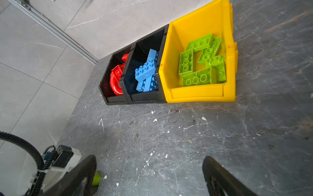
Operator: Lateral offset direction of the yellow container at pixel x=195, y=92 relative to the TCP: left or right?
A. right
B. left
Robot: A
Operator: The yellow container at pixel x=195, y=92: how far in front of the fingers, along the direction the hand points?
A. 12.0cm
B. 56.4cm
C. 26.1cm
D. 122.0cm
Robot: A
